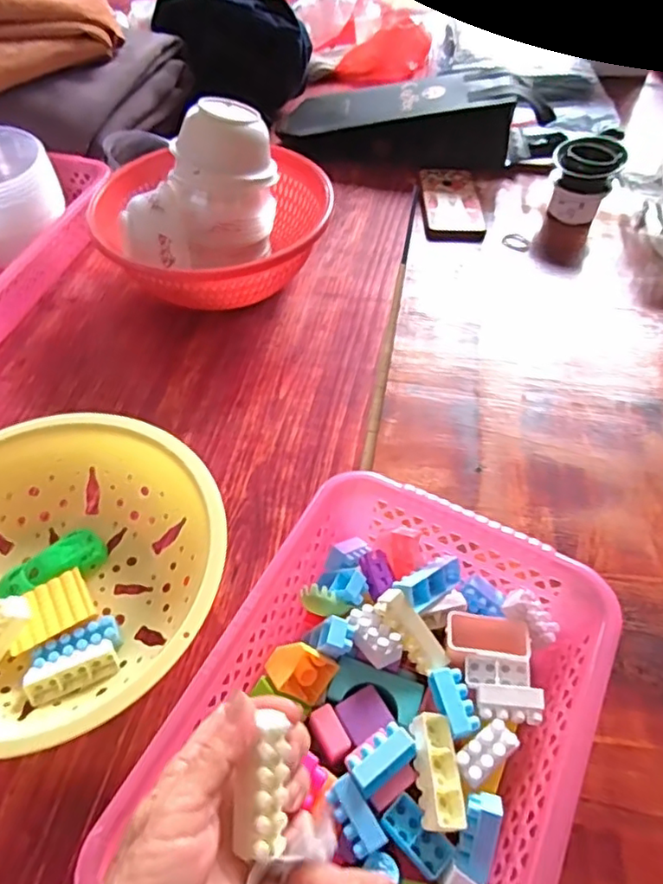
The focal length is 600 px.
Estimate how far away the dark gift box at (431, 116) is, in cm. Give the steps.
Edge pixels: (294, 109), (548, 121)
Actual size across the view ≈ 36.7 cm
Apparent size = √((548 - 294)² + (121 - 109)²) = 254 px
Depth = focal length × actual size / apparent size = 600 × 36.7 / 254 = 86.7 cm
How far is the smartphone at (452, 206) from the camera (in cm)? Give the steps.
Edge pixels: (452, 170), (452, 240)
Actual size across the view ≈ 9.5 cm
Apparent size = 240 - 170 = 70 px
Depth = focal length × actual size / apparent size = 600 × 9.5 / 70 = 81.4 cm
